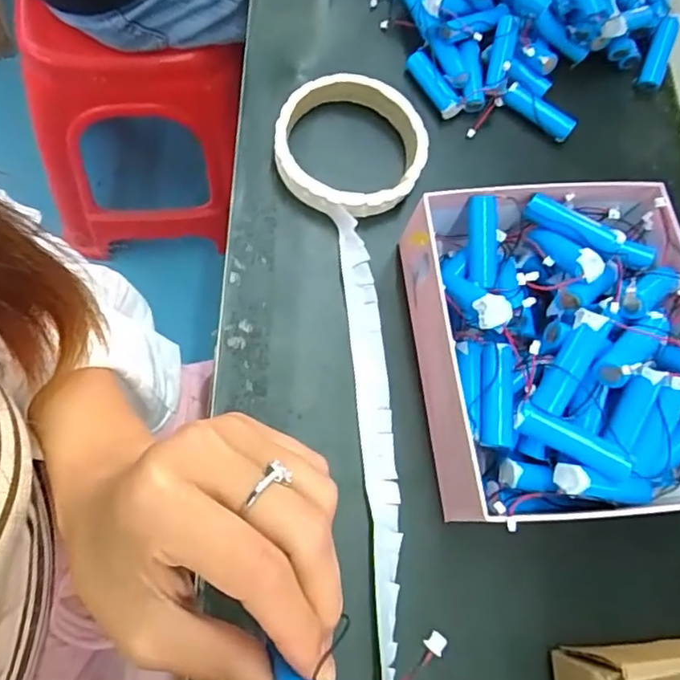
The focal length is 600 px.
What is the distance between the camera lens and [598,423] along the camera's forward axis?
291mm

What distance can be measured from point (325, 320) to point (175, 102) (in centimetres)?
60.2

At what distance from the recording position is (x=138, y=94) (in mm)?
778

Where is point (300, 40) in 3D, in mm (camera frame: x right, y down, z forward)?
(-29, -216, 415)

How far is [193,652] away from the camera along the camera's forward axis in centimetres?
18.7

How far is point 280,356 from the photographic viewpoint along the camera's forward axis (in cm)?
34.4

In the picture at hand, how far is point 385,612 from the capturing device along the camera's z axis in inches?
12.03

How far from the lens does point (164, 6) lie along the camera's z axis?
662 millimetres

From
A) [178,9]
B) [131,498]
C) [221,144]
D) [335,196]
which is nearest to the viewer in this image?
[131,498]

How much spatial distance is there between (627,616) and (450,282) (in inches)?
7.38

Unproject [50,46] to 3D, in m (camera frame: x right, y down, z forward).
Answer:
(-0.371, -0.375, 0.704)

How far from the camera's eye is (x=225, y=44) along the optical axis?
2.434 ft

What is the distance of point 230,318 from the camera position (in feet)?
1.127

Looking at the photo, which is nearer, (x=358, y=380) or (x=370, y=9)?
(x=358, y=380)

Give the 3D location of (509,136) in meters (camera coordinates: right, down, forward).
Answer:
(0.114, -0.140, 0.414)

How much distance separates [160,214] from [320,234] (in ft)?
2.455

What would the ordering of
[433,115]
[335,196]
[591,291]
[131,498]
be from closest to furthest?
[131,498] < [591,291] < [335,196] < [433,115]

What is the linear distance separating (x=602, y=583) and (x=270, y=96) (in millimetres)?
342

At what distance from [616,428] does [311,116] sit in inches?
10.38

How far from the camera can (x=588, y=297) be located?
31.0cm

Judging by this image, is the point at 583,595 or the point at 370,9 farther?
the point at 370,9

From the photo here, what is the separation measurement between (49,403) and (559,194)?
0.923 ft

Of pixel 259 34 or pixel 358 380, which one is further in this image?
pixel 259 34
